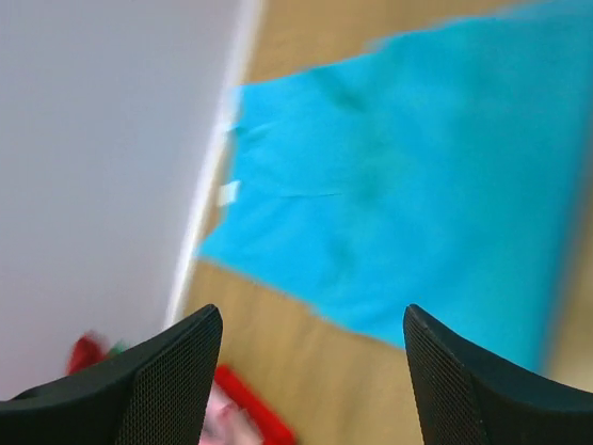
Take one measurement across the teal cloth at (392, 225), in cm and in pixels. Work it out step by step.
Real span ≈ 25.8 cm
Edges: (364, 333), (445, 25)
Span in pixels = √((445 - 364)² + (333 - 25)²) = 318 px
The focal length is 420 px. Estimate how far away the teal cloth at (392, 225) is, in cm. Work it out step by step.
Distance from the camera = focal length · real span / span in pixels = 420 · 25.8 / 318 = 34.1 cm
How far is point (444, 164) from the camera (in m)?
0.316
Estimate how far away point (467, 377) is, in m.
0.083
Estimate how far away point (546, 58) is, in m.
0.275
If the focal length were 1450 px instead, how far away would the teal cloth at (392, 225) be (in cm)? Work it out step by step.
Distance from the camera = focal length · real span / span in pixels = 1450 · 25.8 / 318 = 117.6 cm
